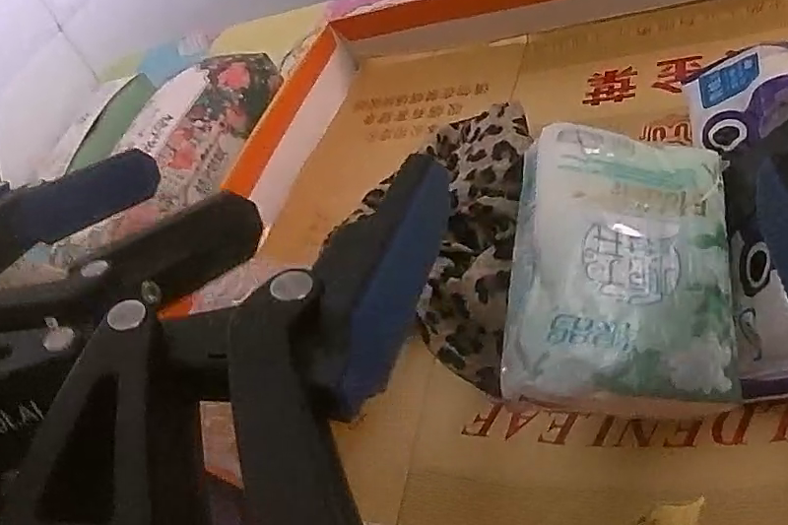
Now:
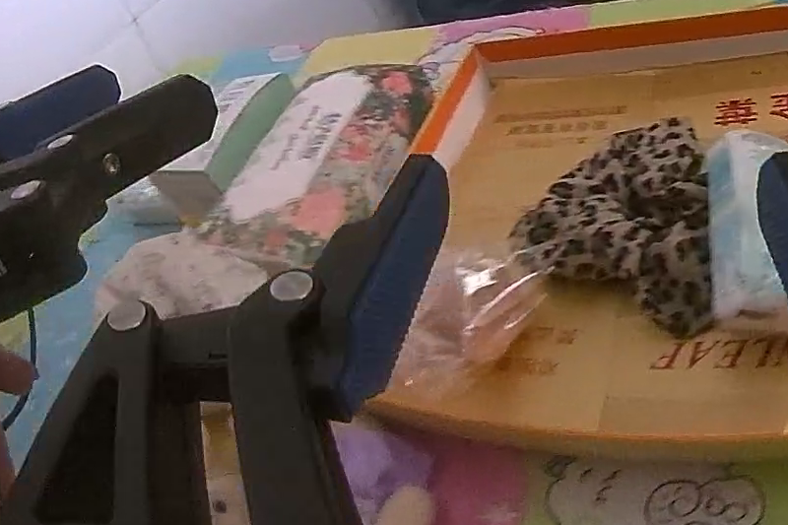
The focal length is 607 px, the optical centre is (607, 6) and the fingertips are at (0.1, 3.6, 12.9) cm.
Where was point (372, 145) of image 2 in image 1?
[198, 150]
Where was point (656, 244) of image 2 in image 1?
[453, 280]
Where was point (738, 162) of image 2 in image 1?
[544, 172]
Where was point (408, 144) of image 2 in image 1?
[242, 145]
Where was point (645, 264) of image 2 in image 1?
[443, 305]
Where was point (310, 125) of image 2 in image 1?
[146, 131]
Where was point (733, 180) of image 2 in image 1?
[535, 198]
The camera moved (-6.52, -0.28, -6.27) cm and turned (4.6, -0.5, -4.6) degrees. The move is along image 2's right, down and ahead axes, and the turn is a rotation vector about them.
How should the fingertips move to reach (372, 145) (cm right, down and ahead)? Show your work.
In image 1: (198, 150)
Lens distortion: too large to triangulate
Estimated depth ≈ 27.0 cm
Right of the camera ≈ -11.2 cm
Down from the camera ≈ 6.6 cm
Offset = (right, down, depth) - fingertips = (-11.2, 6.6, 27.0) - (0.1, 3.6, 12.9) = (-11.3, 3.0, 14.1) cm
Between the fingers? no
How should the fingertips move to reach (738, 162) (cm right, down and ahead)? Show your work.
In image 1: (544, 172)
Lens distortion: small
With the camera's turn undone = (544, 172) rotated by (-4.6, 0.5, 4.6) degrees = (532, 220)
Disparity in x = 532 - 738 = -206 px
Pixels from centre = 532 - 607 = -75 px
Depth = (focal length × move right - pixels from centre × move ahead) / disparity = (607 × (-6.52) - (-75) × (-6.27)) / (-206) = (-3957.64 - 470.25) / (-206) = -4427.89 / (-206) = 21.5 cm
Right of the camera ≈ 4.8 cm
Down from the camera ≈ 5.7 cm
Offset = (right, down, depth) - fingertips = (4.8, 5.7, 21.5) - (0.1, 3.6, 12.9) = (4.7, 2.1, 8.6) cm
Between the fingers? no
